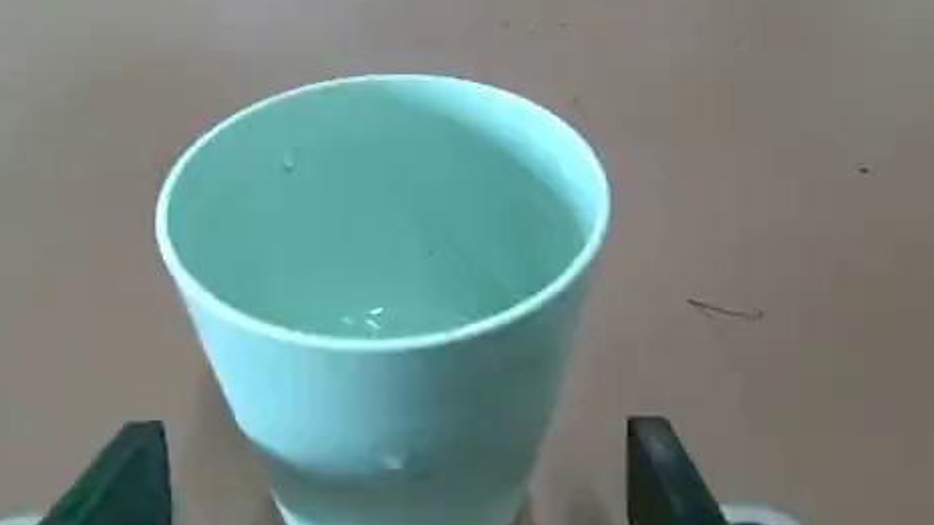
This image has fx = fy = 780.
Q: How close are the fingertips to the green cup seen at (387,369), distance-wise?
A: 5.6 cm.
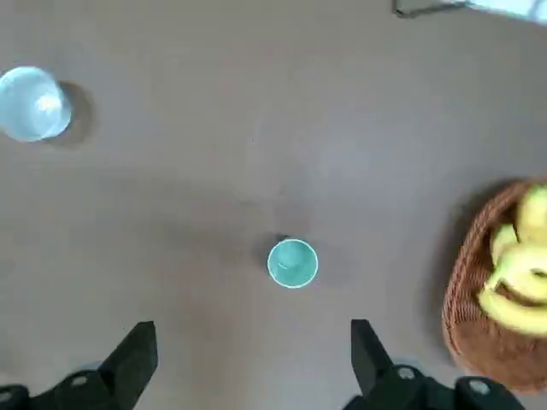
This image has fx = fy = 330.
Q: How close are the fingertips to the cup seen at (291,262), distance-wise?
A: 43.1 cm.
